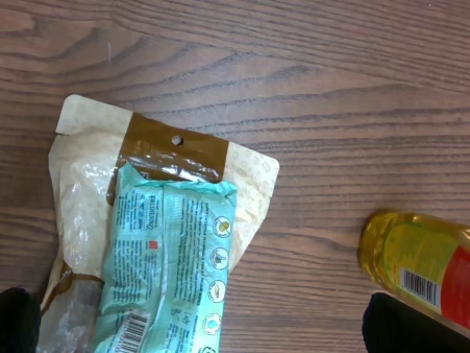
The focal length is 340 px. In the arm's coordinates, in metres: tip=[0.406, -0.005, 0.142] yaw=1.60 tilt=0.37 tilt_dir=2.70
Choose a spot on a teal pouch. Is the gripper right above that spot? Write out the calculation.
Teal pouch: at (167, 259)
Spot straight below the gripper: (163, 224)
Offset right in the image: about 0.002 m
Offset up in the image: about -0.020 m
Image right, in the arm's axes = (cos(yaw), sin(yaw)) = (cos(1.60), sin(1.60)) = (-0.029, 1.000)
Image up, in the arm's axes = (-sin(yaw), cos(yaw)) = (-1.000, -0.029)
Move = offset right * image right + offset up * image up = 0.002 * (-0.029, 1.000) + (-0.020) * (-1.000, -0.029) = (0.020, 0.003) m
Target = tip + move = (0.406, -0.005) + (0.020, 0.003) = (0.426, -0.002) m
Length of the move = sqrt(0.020^2 + 0.003^2) = 0.02022 m
Lined up (within 0.02 m)? 0.02022 >= 0.02, so no
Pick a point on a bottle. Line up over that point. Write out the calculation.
Bottle: at (451, 275)
Spot straight below the gripper: (163, 224)
Offset right in the image: about 0.169 m
Offset up in the image: about -0.029 m
Image right, in the arm's axes = (cos(yaw), sin(yaw)) = (cos(1.60), sin(1.60)) = (-0.029, 1.000)
Image up, in the arm's axes = (-sin(yaw), cos(yaw)) = (-1.000, -0.029)
Move = offset right * image right + offset up * image up = 0.169 * (-0.029, 1.000) + (-0.029) * (-1.000, -0.029) = (0.024, 0.170) m
Target = tip + move = (0.406, -0.005) + (0.024, 0.170) = (0.430, 0.165) m
Length of the move = sqrt(0.024^2 + 0.170^2) = 0.172 m
Lined up to begin with (within 0.02 m)? 0.172 >= 0.02, so no
